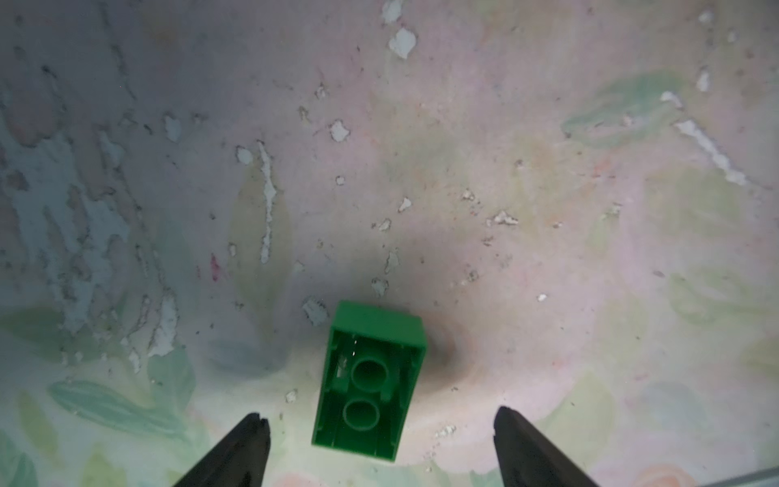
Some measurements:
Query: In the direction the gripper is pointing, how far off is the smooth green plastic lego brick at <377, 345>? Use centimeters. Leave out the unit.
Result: 1
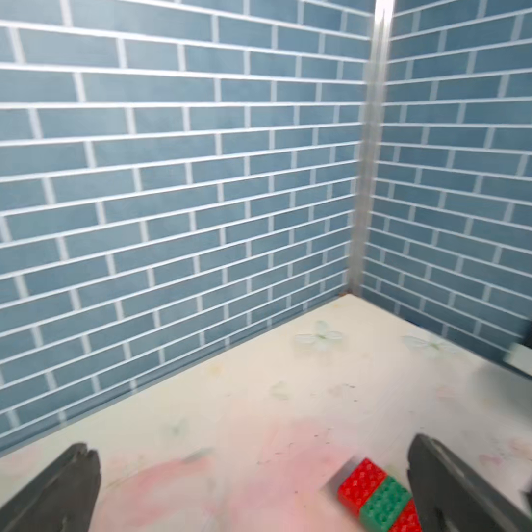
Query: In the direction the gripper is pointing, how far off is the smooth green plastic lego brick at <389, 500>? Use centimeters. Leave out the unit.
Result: 16
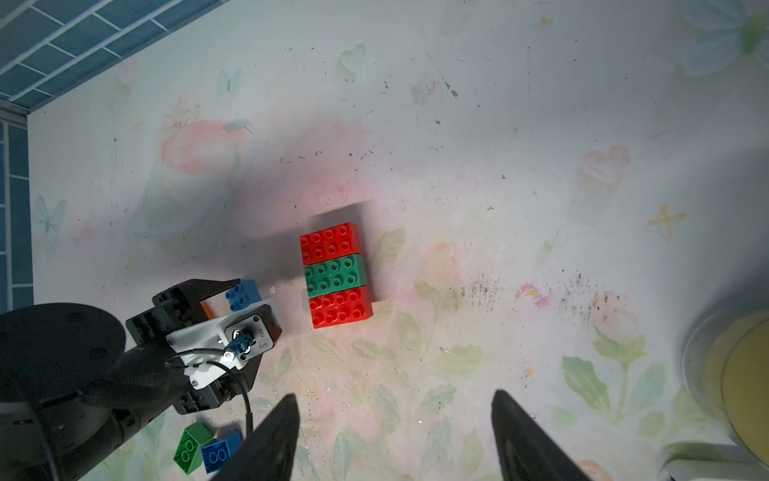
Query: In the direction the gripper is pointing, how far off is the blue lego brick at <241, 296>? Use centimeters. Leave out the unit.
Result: 21
